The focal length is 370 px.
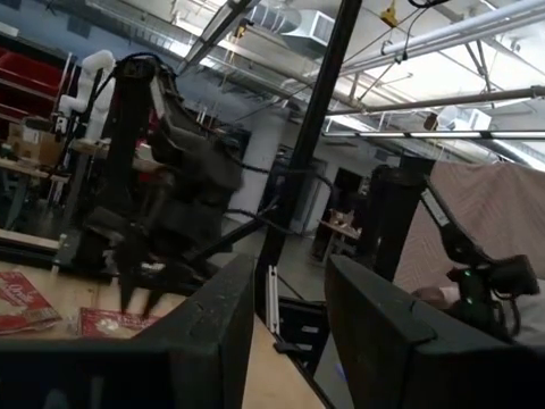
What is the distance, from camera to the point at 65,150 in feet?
7.97

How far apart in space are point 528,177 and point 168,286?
2153 millimetres

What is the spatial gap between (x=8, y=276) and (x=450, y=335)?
2.156 ft

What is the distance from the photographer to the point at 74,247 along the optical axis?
26.55 inches

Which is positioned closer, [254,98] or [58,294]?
[58,294]

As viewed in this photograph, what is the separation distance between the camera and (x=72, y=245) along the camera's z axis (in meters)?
0.68

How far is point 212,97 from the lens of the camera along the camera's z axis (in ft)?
15.24

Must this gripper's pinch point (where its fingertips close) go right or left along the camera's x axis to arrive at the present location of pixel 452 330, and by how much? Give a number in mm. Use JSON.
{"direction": "right", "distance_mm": 24}

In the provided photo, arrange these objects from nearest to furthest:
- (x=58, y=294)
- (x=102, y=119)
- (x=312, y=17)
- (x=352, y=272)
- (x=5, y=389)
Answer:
(x=5, y=389) < (x=352, y=272) < (x=58, y=294) < (x=102, y=119) < (x=312, y=17)

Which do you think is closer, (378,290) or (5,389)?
(5,389)

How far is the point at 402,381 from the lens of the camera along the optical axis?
0.204ft

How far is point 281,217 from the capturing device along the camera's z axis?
78.2 centimetres

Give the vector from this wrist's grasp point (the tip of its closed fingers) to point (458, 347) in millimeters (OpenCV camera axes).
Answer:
(22, 2, -53)

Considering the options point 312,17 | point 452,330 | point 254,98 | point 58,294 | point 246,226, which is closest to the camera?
point 452,330

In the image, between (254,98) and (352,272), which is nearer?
(352,272)

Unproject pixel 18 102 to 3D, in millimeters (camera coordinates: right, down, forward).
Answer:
(-2197, -881, 3084)

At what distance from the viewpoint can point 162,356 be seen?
0.04 meters

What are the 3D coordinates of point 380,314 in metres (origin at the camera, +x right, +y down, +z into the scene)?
(0.020, 0.021, 0.069)

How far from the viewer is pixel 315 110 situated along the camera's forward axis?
0.77m

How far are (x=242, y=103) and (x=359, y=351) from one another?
192.11 inches

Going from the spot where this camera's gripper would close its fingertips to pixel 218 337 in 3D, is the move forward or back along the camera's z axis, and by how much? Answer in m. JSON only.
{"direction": "back", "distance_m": 0.050}

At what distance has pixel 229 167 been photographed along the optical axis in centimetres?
45.1

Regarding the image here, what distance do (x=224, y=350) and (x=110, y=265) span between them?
710 millimetres

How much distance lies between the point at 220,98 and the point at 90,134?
2.54 meters

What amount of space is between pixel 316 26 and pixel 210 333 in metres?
3.76

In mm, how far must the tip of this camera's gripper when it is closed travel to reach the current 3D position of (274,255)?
691

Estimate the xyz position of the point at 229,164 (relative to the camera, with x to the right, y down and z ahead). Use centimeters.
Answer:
(-5.3, -5.0, 45.1)
